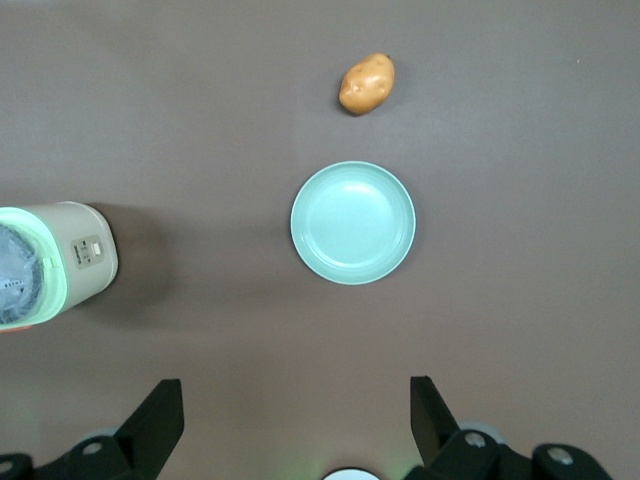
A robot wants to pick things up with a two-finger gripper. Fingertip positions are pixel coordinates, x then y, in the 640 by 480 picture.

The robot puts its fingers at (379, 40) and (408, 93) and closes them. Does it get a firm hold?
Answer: No

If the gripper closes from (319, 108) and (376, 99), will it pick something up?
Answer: No

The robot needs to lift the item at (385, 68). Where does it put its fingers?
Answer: [[351, 61], [382, 110]]

